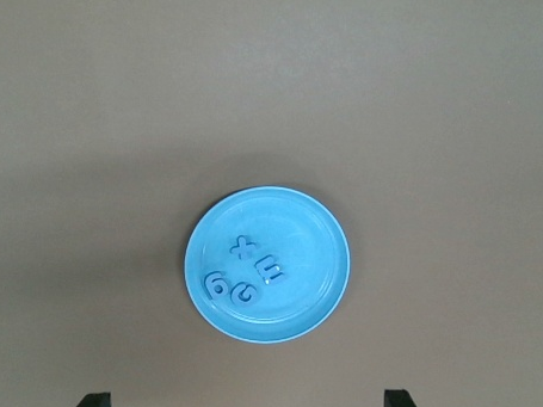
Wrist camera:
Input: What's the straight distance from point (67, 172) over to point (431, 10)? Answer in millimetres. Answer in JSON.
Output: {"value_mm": 447}
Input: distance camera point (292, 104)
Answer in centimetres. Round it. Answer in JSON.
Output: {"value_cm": 53}
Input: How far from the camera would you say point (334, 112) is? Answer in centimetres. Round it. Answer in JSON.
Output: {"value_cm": 54}
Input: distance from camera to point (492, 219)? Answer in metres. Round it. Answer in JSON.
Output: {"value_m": 0.58}
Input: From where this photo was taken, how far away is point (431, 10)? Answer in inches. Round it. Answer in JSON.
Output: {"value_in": 21}
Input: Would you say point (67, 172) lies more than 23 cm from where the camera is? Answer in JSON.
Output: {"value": true}
